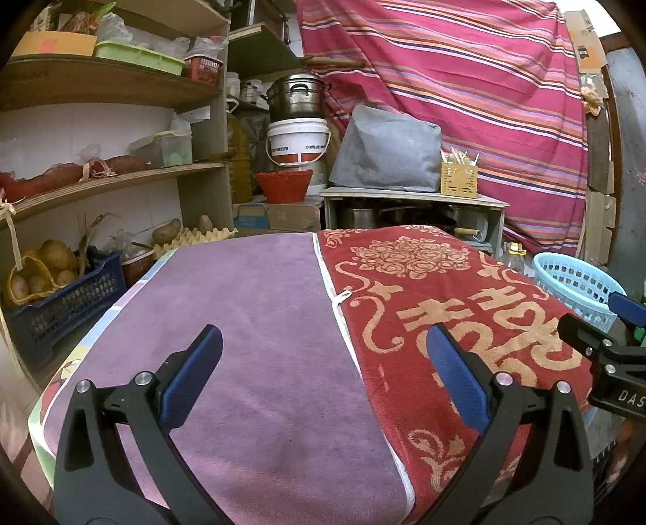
Need depth of pixel (223, 150) from the camera. Use centimeters. -> 82.4 centimeters
Order pixel (136, 141) and pixel (217, 126) by distance to the camera: which is closest? -> pixel (136, 141)
Would you say pixel (141, 230) sits under 31 centimeters away from the camera? -> no
